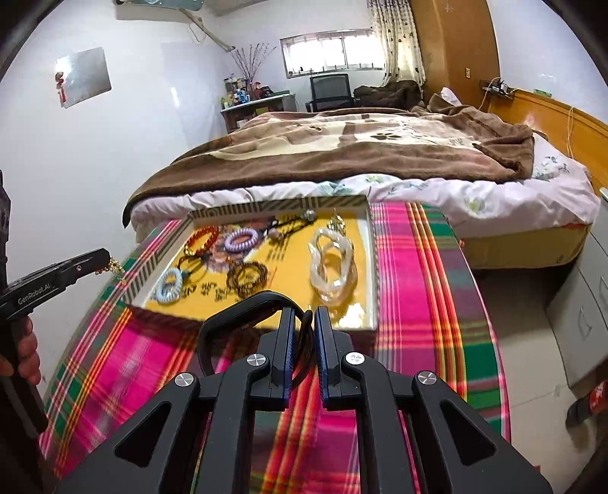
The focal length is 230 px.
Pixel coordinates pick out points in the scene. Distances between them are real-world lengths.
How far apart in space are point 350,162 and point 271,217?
41.4cm

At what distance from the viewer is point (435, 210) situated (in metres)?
0.34

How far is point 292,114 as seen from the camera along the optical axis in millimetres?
1583

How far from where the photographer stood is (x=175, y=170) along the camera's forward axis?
77.4cm

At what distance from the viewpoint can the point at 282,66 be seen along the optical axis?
202.3cm

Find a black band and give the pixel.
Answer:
(236, 319)

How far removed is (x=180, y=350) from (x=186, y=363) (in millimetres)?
21

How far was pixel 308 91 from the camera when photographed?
2173 mm

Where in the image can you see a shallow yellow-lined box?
[372,266]

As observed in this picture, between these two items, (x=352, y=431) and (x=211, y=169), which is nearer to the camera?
(x=352, y=431)

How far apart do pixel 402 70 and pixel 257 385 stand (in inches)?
111.59

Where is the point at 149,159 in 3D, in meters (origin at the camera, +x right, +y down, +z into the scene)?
(-1.118, -0.706, 1.344)

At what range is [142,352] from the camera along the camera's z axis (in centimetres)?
22.1

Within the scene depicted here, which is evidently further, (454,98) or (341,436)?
(454,98)

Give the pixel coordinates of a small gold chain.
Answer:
[114,266]

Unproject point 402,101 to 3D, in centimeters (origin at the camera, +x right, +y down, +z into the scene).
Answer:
(96.2, -147.9, 173.9)

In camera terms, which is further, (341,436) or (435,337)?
(435,337)

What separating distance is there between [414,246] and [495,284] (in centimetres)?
55.8

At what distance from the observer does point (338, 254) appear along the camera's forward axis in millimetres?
295

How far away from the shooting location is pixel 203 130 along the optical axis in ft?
6.19
